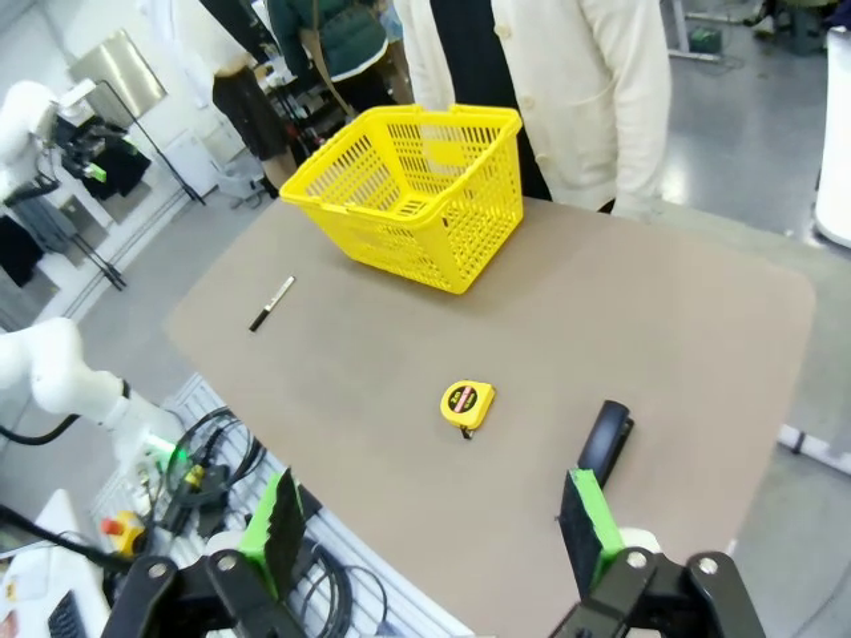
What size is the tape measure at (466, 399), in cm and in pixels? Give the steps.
Actual size ≈ 6.1 cm
Edges: (455, 426), (475, 381)
Apparent size = √((475 − 455)² + (426 − 381)²) = 49 px
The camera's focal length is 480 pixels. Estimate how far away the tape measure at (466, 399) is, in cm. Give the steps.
Depth = focal length × actual size ÷ apparent size = 480 × 6.1 ÷ 49 = 59.8 cm
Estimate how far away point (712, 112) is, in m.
1.98
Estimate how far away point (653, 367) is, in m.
0.53
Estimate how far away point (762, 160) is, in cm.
166.8
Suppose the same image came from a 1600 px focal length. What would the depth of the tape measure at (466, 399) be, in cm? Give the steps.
Depth = focal length × actual size ÷ apparent size = 1600 × 6.1 ÷ 49 = 199.2 cm
